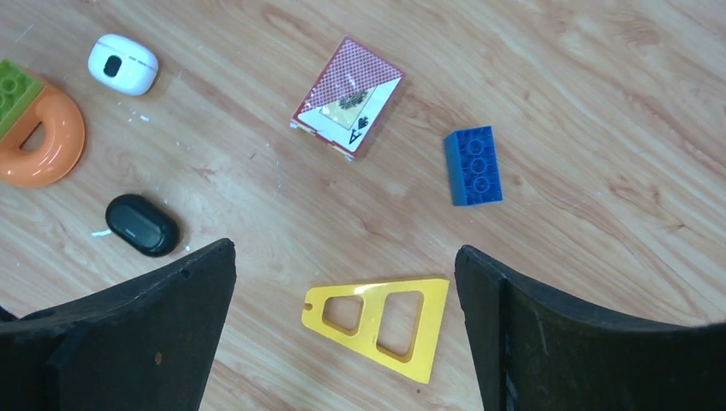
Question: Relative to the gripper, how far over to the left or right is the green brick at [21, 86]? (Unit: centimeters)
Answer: left: 27.7 cm

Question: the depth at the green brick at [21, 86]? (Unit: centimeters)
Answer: approx. 30.5 cm

